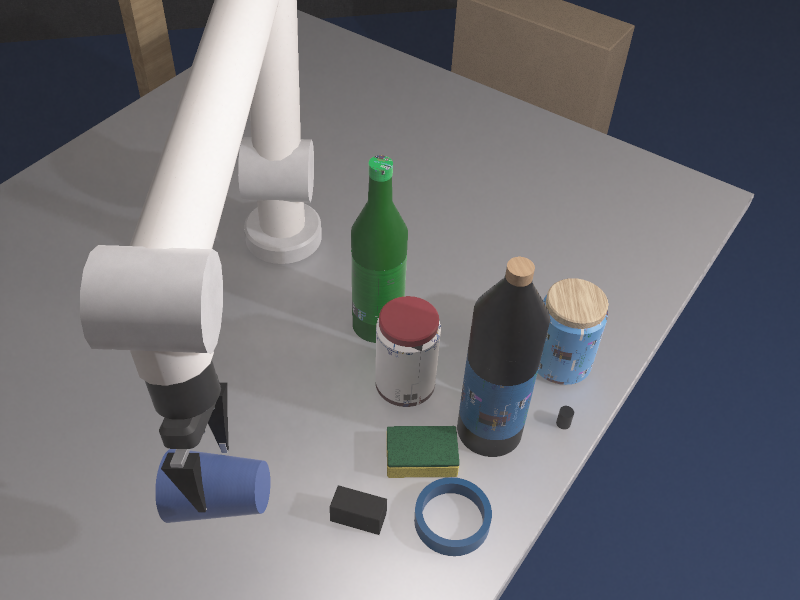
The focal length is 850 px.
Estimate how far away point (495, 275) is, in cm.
134.4
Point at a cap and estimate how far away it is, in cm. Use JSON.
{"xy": [565, 417], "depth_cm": 113.1}
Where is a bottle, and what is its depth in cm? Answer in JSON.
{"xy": [502, 362], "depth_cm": 97.3}
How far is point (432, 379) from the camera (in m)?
1.146
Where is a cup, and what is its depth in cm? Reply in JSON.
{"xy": [220, 487], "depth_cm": 86.7}
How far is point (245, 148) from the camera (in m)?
1.239
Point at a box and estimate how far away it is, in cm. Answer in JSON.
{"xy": [358, 510], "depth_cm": 101.9}
